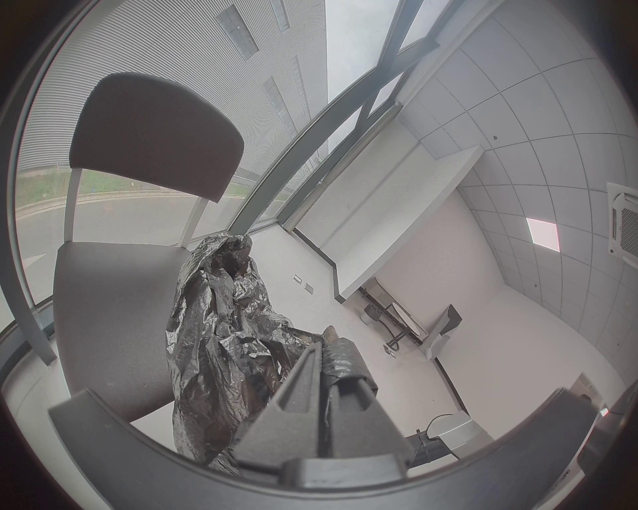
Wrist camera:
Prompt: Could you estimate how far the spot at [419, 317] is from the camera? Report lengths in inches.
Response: approximately 126.3 in

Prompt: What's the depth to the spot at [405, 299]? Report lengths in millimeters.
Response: approximately 3115 mm

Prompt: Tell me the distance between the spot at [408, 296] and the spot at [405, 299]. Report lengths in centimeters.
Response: approximately 9.2 cm

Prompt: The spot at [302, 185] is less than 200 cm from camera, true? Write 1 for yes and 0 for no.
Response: 0

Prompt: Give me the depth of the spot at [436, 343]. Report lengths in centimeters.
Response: approximately 313.5 cm

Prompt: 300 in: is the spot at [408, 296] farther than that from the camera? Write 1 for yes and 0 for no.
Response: 0

